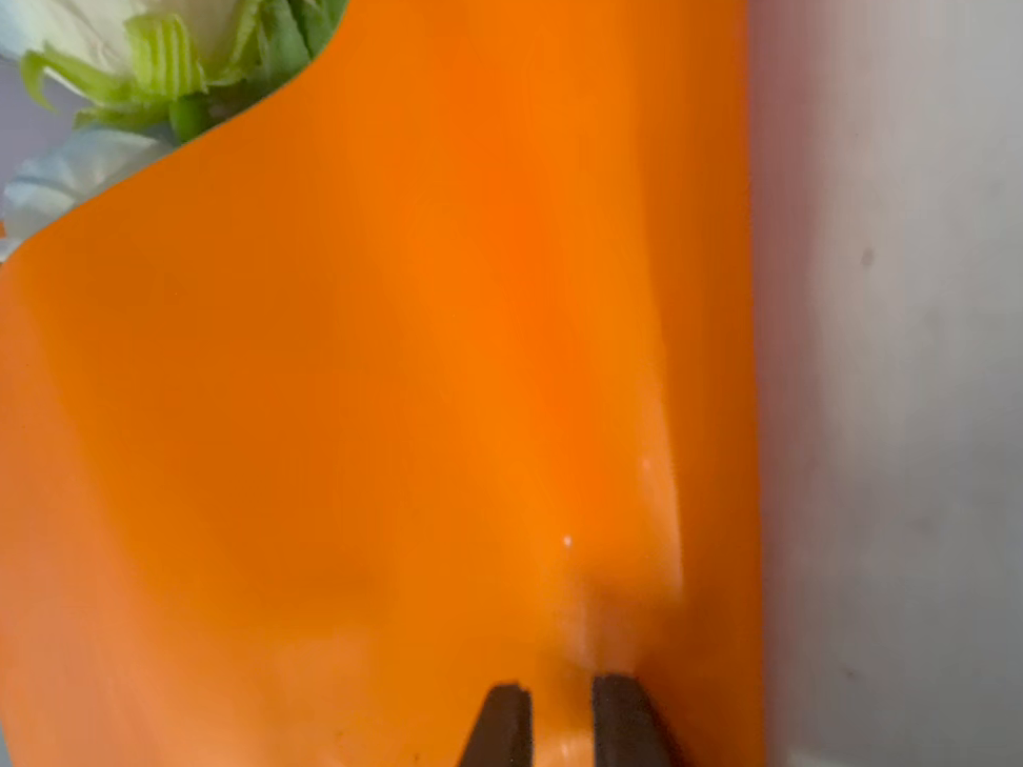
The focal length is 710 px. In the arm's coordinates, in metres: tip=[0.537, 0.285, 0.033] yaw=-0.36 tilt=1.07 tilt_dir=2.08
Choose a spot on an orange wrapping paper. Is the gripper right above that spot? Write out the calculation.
Orange wrapping paper: at (347, 421)
Spot straight below the gripper: (571, 710)
Error right in the picture ~ -0.039 m
Error up in the picture ~ 0.036 m
Picture right, in the arm's axes = (cos(yaw), sin(yaw)) = (cos(-0.36), sin(-0.36)) = (0.936, -0.352)
Picture up, in the arm's axes = (-sin(yaw), cos(yaw)) = (0.352, 0.936)
Move = error right * picture right + error up * picture up = -0.039 * (0.936, -0.352) + 0.036 * (0.352, 0.936) = (-0.024, 0.047) m
Goal = tip + move = (0.537, 0.285) + (-0.024, 0.047) = (0.513, 0.332) m
Distance to move = sqrt((-0.024)**2 + 0.047**2) = 0.053 m
Lined up (within 0.02 m)? 0.053 >= 0.02, so no
